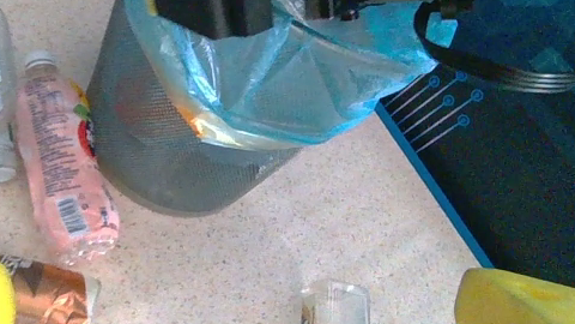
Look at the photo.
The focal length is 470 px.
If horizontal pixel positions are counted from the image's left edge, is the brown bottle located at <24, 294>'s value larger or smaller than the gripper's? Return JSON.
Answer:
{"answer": "smaller"}
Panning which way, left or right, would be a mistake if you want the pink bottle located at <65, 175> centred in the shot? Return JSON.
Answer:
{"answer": "right"}
